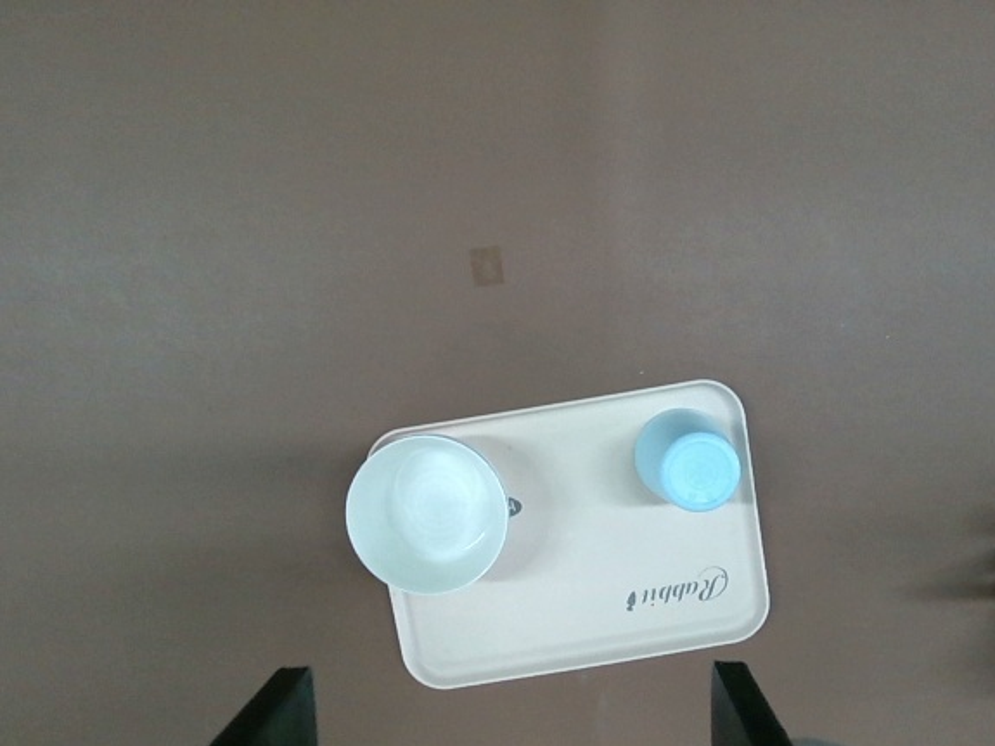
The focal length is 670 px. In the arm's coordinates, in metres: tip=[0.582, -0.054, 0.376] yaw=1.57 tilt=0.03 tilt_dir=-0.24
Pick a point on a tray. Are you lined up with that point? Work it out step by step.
Tray: pixel (609, 575)
Going straight down, the gripper lands at: (550, 444)
Offset right in the picture ≈ 0.047 m
Offset up in the picture ≈ -0.110 m
Picture right, in the arm's axes = (cos(yaw), sin(yaw)) = (cos(1.57), sin(1.57)) = (0.001, 1.000)
Picture up, in the arm's axes = (-sin(yaw), cos(yaw)) = (-1.000, 0.001)
Move = offset right × picture right + offset up × picture up = 0.047 × (0.001, 1.000) + (-0.110) × (-1.000, 0.001) = (0.110, 0.047) m
Goal = tip + move = (0.582, -0.054) + (0.110, 0.047) = (0.692, -0.007) m
Distance to move = √(0.110² + 0.047²) = 0.120 m
Lined up (within 0.02 m)? 0.120 ≥ 0.02, so no
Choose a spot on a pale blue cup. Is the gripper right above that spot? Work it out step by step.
Pale blue cup: pixel (686, 459)
Going straight down, the gripper lands at: (550, 444)
Offset right in the picture ≈ 0.094 m
Offset up in the picture ≈ 0.001 m
Picture right, in the arm's axes = (cos(yaw), sin(yaw)) = (cos(1.57), sin(1.57)) = (0.001, 1.000)
Picture up, in the arm's axes = (-sin(yaw), cos(yaw)) = (-1.000, 0.001)
Move = offset right × picture right + offset up × picture up = 0.094 × (0.001, 1.000) + 0.001 × (-1.000, 0.001) = (-0.001, 0.094) m
Goal = tip + move = (0.582, -0.054) + (-0.001, 0.094) = (0.581, 0.040) m
Distance to move = √((-0.001)² + 0.094²) = 0.094 m
Lined up (within 0.02 m)? 0.094 ≥ 0.02, so no
